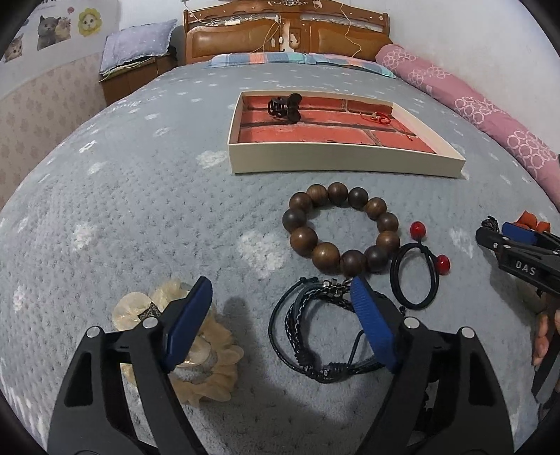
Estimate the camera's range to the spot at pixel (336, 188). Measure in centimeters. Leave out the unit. 18.5
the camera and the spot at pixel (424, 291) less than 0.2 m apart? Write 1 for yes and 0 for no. 1
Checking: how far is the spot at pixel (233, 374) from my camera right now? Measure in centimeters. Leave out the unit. 9.2
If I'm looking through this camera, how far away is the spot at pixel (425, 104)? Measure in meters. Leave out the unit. 0.607
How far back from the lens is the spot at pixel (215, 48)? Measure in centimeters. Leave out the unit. 122.2
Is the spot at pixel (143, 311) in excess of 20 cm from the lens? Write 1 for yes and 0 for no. 0
